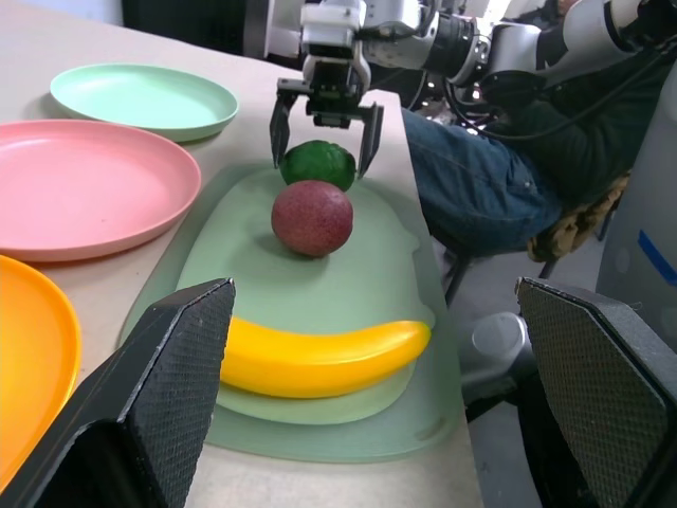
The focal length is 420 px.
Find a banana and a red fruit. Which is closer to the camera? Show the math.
Banana: at (269, 362), depth ≈ 20.7 cm
Red fruit: at (311, 219), depth ≈ 30.2 cm
Depths: 20.7 < 30.2
Closer to the camera: banana
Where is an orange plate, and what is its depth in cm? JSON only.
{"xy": [38, 322], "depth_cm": 21.5}
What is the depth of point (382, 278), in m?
0.32
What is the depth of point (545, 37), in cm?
39.4
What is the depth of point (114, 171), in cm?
35.8
